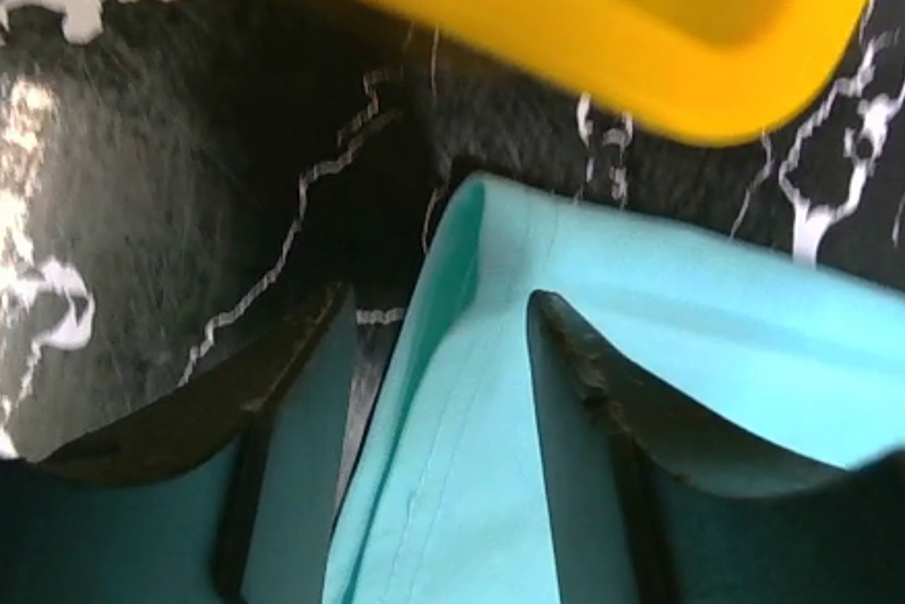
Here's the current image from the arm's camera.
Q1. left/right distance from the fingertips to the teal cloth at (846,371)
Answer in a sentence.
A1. I need to move sideways to line up with the teal cloth, and the move is 9.6cm to the right.

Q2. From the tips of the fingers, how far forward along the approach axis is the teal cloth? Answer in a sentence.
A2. Projected onto the approach axis, the distance from the fingertips to the teal cloth comes to 1.4cm.

